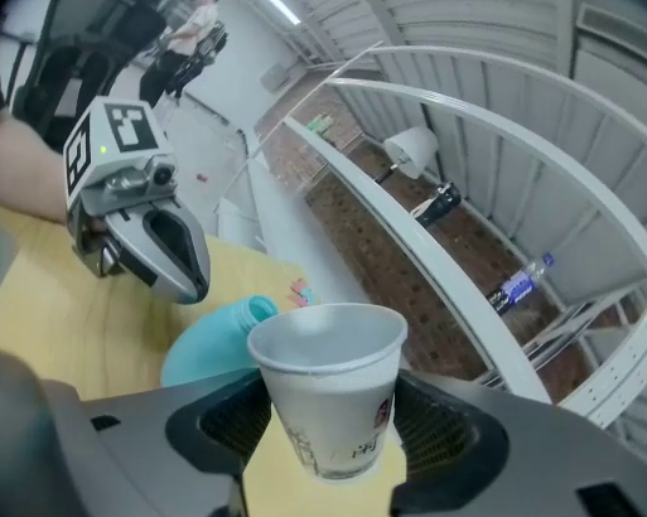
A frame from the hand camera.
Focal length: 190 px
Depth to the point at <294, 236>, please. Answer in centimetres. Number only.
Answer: 97.2
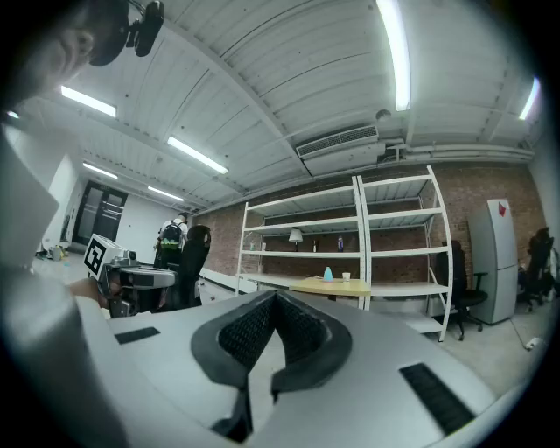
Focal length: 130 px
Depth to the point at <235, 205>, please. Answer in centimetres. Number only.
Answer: 392.0
